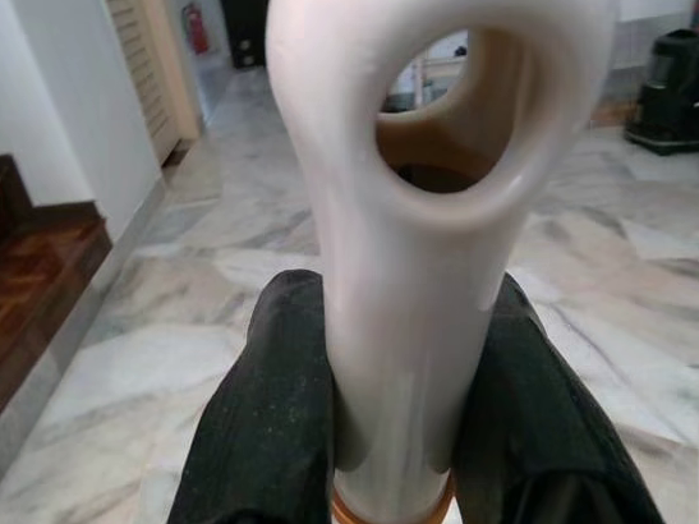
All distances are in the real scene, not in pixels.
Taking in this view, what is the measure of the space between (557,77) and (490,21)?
1.2 cm

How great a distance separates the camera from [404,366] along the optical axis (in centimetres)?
6.1

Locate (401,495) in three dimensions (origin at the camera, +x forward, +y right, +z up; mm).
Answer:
(82, 8, -37)

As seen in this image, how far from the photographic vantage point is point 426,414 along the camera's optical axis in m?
0.07

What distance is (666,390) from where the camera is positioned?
1028 millimetres

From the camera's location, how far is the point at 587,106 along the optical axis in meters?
0.07

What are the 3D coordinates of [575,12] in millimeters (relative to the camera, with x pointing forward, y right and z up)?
(59, 26, 29)

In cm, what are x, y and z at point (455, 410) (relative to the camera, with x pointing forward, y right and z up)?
(7.0, 1.4, -2.0)

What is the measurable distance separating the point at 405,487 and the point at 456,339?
3.2cm

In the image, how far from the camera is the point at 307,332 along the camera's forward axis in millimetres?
70

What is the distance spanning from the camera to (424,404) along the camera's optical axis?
0.216 feet

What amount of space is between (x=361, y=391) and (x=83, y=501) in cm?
110.4

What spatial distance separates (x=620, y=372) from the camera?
1076mm

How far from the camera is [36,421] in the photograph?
113.2cm

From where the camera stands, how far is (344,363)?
0.06 m

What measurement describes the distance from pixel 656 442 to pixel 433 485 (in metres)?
1.06
